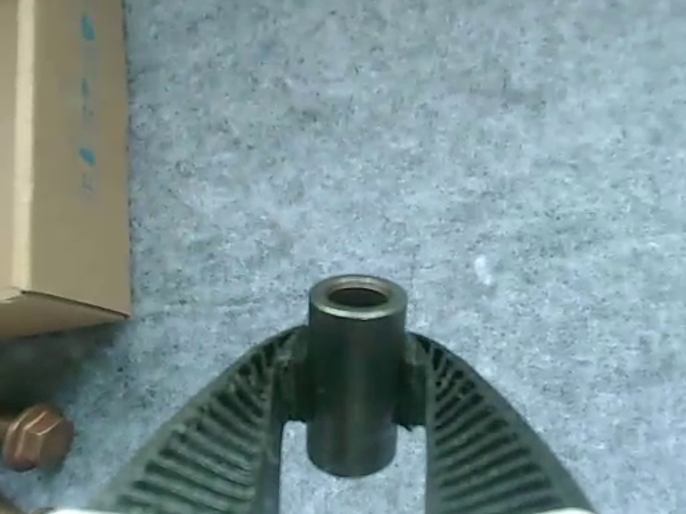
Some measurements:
(1) What would you say the width of the black sleeve is? (in cm) No need to be exact.
Solution: 2 centimetres
(2) How long is it, the black sleeve?
A: 4 centimetres
B: 11 centimetres
C: 6 centimetres
D: 2 centimetres
Solution: A
(3) How far does the camera sit from the box?
A: 17 centimetres
B: 25 centimetres
Solution: A
